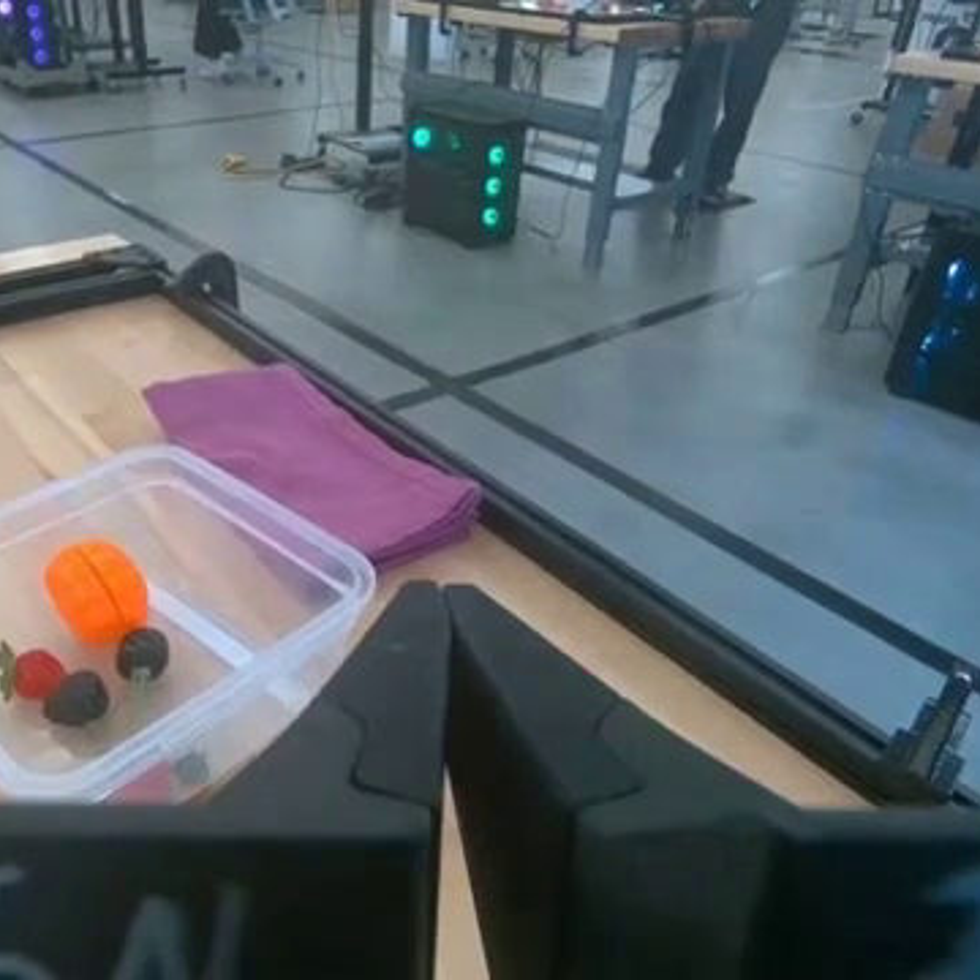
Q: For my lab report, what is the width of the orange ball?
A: Approximately 4.0 cm
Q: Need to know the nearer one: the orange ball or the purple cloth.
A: The orange ball
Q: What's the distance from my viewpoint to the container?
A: Approximately 45.5 cm
